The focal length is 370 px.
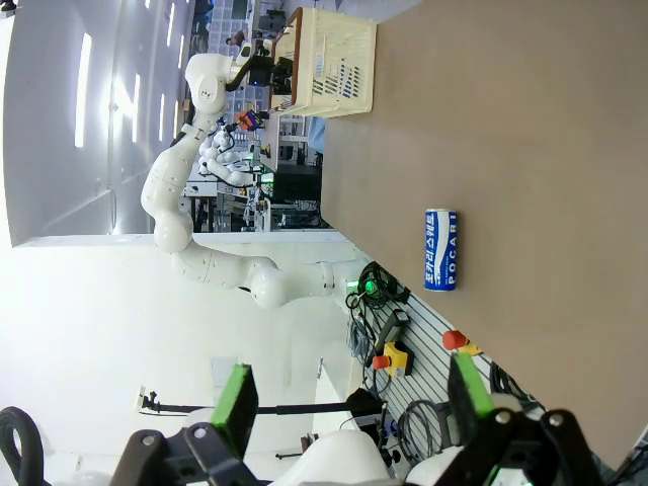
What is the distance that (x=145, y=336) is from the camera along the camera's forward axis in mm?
1897

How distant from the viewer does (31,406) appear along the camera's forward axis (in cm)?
179.6

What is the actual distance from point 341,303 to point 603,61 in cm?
110.2

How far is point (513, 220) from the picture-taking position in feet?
1.496

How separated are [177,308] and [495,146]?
184.7 centimetres

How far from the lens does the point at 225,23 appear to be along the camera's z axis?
5157 millimetres

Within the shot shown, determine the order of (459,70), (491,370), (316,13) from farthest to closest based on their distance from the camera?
1. (316,13)
2. (491,370)
3. (459,70)

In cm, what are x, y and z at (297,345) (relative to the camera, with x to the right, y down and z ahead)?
(-16.5, 56.3, 213.7)

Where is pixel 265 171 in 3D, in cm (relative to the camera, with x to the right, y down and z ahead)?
(-47.5, -64.1, 287.4)

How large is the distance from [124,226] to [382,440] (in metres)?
4.240

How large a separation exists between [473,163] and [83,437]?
280.6 cm

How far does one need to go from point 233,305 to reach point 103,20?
11.514 feet

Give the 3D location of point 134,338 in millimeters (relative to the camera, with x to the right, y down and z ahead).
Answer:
(-1103, 504, 1883)

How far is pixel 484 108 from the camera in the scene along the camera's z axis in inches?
19.38

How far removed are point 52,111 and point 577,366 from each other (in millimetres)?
3325

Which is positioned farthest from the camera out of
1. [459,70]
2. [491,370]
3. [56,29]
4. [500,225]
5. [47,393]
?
[56,29]

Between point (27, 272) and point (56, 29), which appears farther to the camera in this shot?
point (56, 29)

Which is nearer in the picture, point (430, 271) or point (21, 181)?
point (430, 271)

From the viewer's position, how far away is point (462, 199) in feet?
1.862

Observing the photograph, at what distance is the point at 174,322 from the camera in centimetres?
192.2

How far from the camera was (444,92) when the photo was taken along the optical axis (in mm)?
582

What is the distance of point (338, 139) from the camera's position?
1106mm
